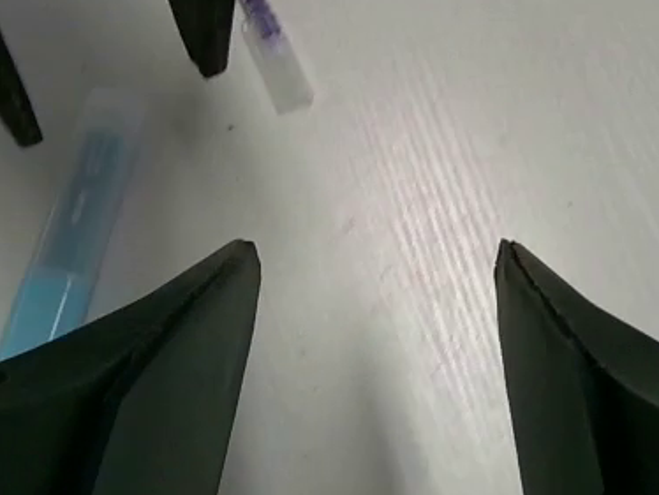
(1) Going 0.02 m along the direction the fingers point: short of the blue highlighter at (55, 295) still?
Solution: Yes
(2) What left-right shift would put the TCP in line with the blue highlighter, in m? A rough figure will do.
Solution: 0.12 m left
